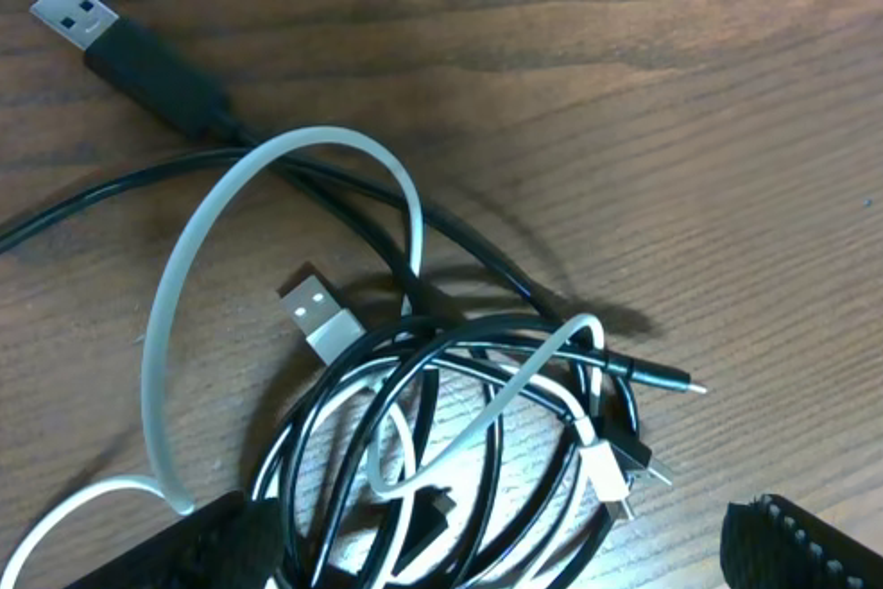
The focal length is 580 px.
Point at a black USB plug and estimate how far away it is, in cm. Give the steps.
Location: (129, 56)
Edges: (117, 86), (153, 37)
Size in the image = √((153 − 117)² + (86 − 37)²) = 61 px
Actual size ≈ 1.4 cm
Distance = focal length × actual size / size in the image = 580 × 1.4 / 61 = 13.3 cm
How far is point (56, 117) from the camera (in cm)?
13.9
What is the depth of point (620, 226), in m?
0.182
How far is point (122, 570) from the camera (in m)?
0.067
